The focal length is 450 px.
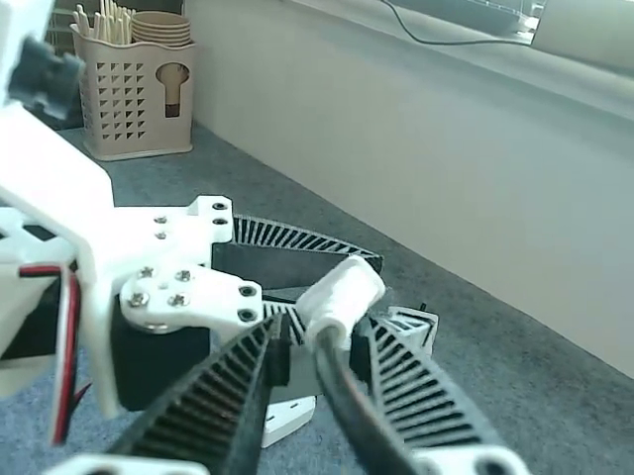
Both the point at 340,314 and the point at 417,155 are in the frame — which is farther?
the point at 417,155

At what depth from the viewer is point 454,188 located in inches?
21.89

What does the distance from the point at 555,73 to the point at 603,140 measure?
0.083 metres

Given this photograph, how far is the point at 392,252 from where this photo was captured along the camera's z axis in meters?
0.580

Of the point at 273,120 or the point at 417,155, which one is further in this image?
the point at 273,120

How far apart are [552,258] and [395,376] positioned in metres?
0.480

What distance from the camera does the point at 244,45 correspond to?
69.5cm

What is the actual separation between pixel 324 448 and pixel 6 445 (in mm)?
229

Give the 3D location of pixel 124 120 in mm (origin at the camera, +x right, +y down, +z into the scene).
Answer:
(-288, -169, 640)

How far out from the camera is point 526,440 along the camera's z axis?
0.379 metres

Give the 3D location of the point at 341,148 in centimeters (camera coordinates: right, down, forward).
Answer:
(2.1, -12.9, 64.3)

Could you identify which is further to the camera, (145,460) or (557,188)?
(557,188)

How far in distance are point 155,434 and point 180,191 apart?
560mm

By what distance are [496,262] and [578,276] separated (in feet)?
0.285

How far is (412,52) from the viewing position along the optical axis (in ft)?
1.744

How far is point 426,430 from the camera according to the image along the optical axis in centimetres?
8.1

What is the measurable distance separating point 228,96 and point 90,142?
0.229m

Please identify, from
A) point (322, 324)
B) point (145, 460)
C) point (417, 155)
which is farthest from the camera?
point (417, 155)

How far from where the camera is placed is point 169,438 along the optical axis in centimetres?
7.8

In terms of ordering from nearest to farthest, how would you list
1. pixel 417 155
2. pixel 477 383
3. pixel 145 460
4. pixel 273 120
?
pixel 145 460 → pixel 477 383 → pixel 417 155 → pixel 273 120

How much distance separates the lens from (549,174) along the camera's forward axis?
487 mm

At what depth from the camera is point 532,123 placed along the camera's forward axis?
0.479 m

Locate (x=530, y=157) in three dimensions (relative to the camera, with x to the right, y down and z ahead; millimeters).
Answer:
(224, -88, 493)
